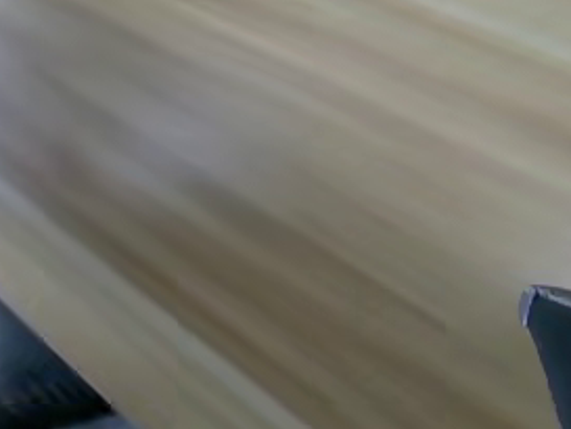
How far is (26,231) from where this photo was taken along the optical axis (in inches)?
14.84

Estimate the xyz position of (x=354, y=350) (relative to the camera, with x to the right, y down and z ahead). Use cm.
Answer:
(2.2, 4.5, 27.6)

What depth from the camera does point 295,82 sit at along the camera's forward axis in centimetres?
28.3

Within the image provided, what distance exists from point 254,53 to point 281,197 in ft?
0.172

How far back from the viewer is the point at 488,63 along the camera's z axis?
246 mm

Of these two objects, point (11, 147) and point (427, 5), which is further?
point (11, 147)

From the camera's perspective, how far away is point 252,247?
29.9 centimetres

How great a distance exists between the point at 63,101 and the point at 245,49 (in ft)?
0.338

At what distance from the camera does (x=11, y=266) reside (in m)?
0.385

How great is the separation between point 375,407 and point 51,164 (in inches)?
7.27

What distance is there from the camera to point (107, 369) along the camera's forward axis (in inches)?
13.78

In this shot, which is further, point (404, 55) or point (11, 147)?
point (11, 147)

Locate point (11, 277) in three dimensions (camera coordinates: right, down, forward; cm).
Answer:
(-13.4, 3.1, 38.6)

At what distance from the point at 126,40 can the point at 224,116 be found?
0.060 m

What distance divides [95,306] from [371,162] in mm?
150

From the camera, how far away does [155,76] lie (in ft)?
1.053

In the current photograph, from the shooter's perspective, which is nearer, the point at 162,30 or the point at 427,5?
the point at 427,5

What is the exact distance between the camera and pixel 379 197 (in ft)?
0.880

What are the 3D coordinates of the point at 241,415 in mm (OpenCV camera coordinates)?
(-17, 76, 308)

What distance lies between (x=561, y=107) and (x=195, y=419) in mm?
180

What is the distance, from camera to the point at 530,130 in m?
0.240
